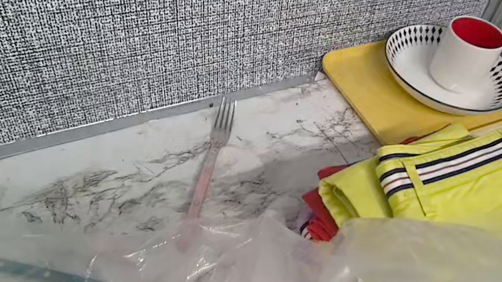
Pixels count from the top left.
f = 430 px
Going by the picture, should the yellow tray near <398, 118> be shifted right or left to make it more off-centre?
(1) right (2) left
(1)
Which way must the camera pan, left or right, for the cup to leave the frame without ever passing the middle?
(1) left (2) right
(1)
